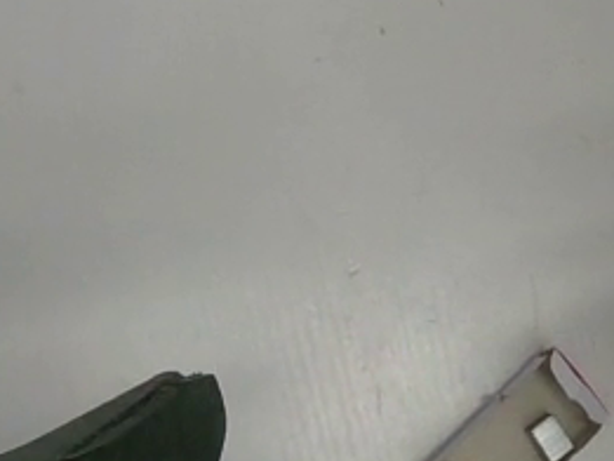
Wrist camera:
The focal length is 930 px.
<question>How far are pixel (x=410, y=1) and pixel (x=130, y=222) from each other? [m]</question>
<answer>0.142 metres</answer>
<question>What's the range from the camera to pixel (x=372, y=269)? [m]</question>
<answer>0.356 metres</answer>
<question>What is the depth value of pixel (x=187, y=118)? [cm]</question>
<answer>35.0 centimetres</answer>
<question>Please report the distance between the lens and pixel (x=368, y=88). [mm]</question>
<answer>367 millimetres</answer>
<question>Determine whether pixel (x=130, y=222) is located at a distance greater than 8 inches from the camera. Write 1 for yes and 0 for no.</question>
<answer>1</answer>
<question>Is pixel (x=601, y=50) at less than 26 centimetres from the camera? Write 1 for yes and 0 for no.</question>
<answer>0</answer>
